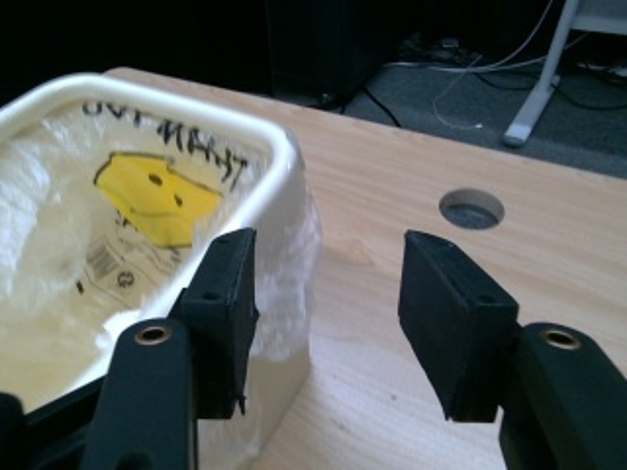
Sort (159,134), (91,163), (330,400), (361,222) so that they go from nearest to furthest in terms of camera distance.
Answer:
(159,134)
(91,163)
(330,400)
(361,222)

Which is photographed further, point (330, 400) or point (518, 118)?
point (518, 118)

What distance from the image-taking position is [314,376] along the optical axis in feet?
0.857

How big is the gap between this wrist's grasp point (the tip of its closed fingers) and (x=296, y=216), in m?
0.048

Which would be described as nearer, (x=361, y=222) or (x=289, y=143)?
(x=289, y=143)

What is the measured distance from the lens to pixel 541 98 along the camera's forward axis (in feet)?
5.070

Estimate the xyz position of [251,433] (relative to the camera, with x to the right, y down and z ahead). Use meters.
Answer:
(-0.031, 0.100, 0.212)

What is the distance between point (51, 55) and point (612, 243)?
1.102 meters

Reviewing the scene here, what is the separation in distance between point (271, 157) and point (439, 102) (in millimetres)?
1632

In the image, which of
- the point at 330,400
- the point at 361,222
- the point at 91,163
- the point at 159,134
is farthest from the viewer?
the point at 361,222

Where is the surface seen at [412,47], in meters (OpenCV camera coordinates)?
(0.450, -0.856, 1.963)

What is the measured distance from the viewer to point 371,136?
43.5cm

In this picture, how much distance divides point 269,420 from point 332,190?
210 mm

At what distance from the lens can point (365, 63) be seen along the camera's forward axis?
1.684m

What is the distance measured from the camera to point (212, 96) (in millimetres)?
522

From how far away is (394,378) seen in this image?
256 millimetres

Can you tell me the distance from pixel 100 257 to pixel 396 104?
5.139 feet

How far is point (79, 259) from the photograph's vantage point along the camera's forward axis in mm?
248

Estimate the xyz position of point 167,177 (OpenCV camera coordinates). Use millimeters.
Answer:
(-74, -29, 212)

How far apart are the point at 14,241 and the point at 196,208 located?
0.316ft

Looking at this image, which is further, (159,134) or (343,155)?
(343,155)

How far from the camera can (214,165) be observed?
192 millimetres

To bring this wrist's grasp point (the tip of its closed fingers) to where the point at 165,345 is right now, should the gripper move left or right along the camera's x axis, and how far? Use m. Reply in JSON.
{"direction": "left", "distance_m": 0.025}

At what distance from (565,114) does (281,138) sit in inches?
65.90

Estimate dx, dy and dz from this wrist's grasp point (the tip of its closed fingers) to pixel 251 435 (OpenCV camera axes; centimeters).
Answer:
(-3.4, 9.5, 10.0)

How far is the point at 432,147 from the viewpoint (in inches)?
16.23

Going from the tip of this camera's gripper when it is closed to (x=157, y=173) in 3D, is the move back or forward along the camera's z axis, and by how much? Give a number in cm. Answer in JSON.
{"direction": "forward", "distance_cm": 10.1}
